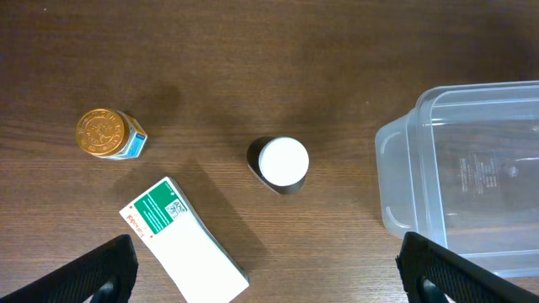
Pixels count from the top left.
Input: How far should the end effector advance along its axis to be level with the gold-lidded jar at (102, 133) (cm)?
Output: 13.1 centimetres
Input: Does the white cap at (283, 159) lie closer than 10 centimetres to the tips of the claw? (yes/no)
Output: Yes
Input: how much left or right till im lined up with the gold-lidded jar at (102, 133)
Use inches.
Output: 5.3 inches to the left
